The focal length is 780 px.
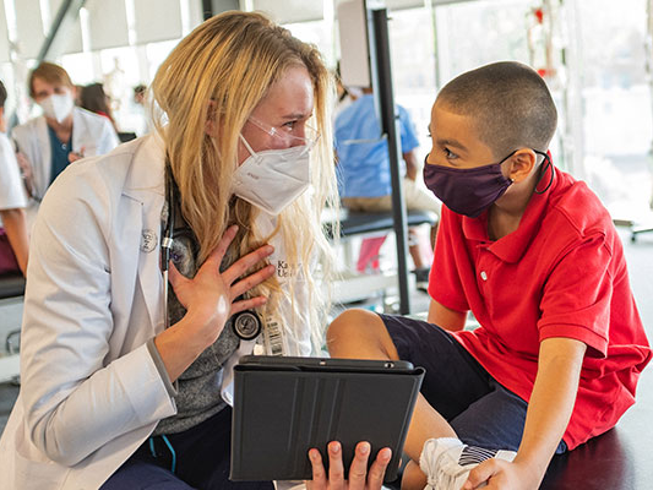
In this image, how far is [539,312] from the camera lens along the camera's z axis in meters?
1.56

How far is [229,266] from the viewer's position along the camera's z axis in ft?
5.11

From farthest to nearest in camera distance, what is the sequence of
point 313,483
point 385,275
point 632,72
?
point 632,72 > point 385,275 > point 313,483

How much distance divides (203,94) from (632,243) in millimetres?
5427

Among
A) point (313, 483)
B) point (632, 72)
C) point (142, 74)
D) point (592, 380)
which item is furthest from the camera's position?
point (142, 74)

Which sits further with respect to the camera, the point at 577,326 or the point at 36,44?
the point at 36,44

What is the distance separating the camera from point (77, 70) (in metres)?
9.78

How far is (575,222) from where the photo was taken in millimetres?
1488

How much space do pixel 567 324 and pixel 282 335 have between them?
569mm

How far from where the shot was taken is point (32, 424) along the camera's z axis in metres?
1.29

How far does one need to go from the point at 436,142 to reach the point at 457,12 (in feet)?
21.6

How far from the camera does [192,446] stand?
1549 mm

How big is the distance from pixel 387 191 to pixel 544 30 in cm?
296

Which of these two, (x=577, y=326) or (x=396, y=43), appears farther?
(x=396, y=43)

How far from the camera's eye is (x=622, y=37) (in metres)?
7.46

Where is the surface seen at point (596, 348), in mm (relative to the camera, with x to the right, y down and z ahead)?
(489, 188, 1408)

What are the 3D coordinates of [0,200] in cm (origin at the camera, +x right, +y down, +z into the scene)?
(-149, -20, 359)

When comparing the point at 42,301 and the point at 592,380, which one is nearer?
the point at 42,301

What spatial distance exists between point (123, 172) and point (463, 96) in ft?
2.23

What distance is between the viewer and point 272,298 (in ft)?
5.29

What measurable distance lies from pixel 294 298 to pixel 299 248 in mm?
109

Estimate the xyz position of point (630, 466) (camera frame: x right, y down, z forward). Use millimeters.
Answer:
(582, 424, 1487)

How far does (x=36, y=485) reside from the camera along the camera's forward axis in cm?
136
